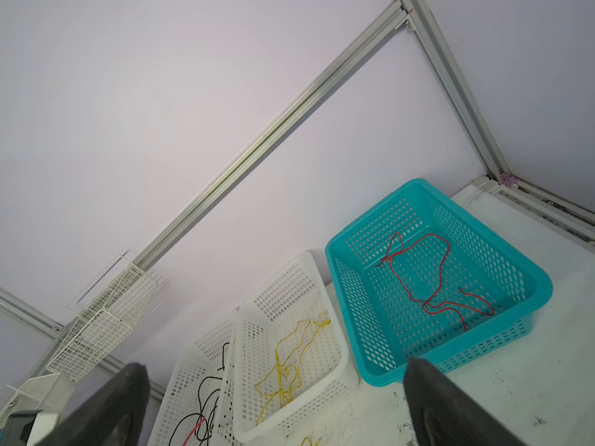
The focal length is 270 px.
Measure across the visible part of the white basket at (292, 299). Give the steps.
Actual size ≈ 32.5 cm
Edges: (253, 296), (303, 419)
Size in pixels = √((303 - 253)² + (419 - 296)²) = 133 px
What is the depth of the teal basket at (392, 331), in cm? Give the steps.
Actual size ≈ 33.2 cm
Edges: (391, 194), (471, 360)
Size in pixels = √((471 - 391)² + (360 - 194)²) = 184 px
Distance = focal length · actual size / size in pixels = 270 · 33.2 / 184 = 48.7 cm
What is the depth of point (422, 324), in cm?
49.1
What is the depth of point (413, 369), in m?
0.090
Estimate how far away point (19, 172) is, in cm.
62.6
